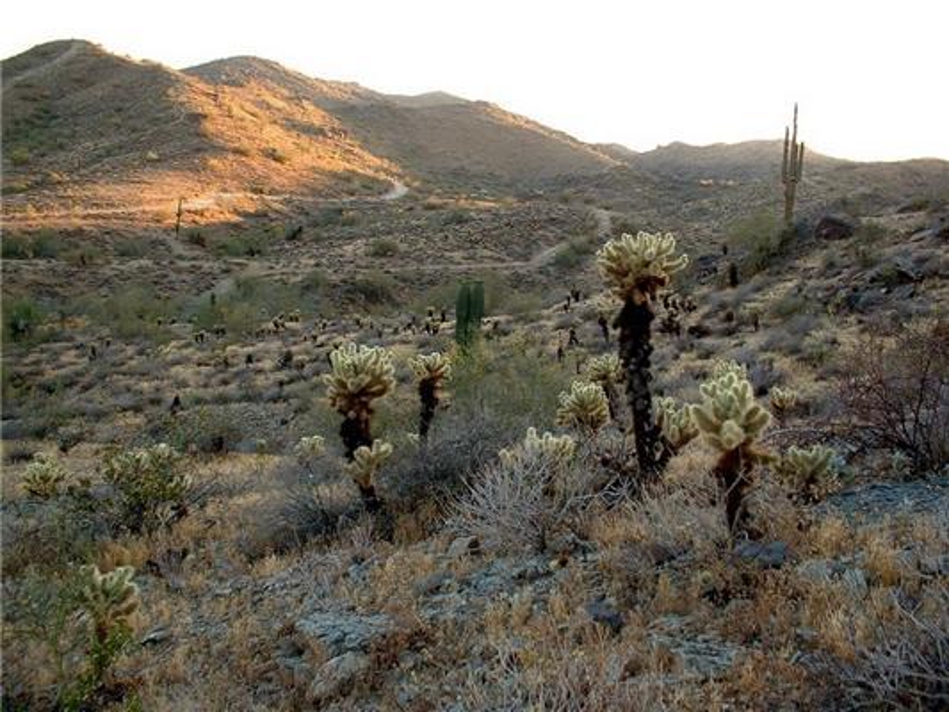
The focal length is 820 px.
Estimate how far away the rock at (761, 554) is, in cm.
524.6
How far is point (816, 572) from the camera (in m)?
4.969
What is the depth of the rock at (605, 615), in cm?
500.0
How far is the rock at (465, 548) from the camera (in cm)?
698.4
